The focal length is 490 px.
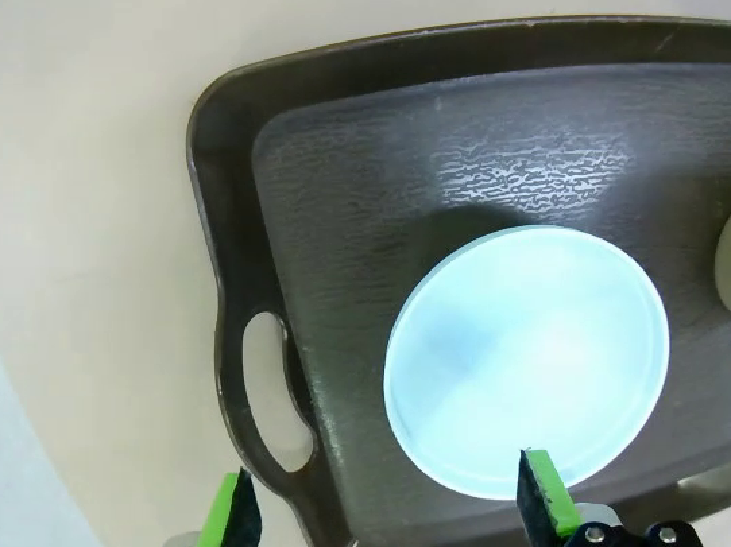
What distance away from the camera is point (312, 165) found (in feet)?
0.679

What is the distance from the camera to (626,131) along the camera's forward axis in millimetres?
197

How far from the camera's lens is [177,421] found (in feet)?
0.807

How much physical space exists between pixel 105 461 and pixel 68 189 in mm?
164

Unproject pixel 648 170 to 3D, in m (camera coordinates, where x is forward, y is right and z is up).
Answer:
(0.202, 0.133, 0.050)

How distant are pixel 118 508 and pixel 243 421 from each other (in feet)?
0.509

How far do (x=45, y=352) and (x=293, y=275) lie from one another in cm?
15.9

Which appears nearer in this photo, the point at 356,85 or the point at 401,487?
the point at 356,85

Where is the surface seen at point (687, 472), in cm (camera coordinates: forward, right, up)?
(25.0, 20.9, -12.6)

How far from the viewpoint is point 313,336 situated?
228 millimetres

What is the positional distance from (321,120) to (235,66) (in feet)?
0.153

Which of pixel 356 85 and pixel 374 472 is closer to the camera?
pixel 356 85

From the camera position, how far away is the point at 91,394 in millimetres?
244

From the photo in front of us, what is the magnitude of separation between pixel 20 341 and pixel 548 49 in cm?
31.3

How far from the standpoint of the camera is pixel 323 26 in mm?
193

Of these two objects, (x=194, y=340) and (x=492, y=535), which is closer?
(x=194, y=340)

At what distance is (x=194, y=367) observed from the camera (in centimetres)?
23.6

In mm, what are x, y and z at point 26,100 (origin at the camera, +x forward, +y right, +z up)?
(200, -176, 92)

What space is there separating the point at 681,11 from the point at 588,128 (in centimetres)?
8.9

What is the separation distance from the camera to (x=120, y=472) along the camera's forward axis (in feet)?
0.848

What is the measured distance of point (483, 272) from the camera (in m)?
0.177
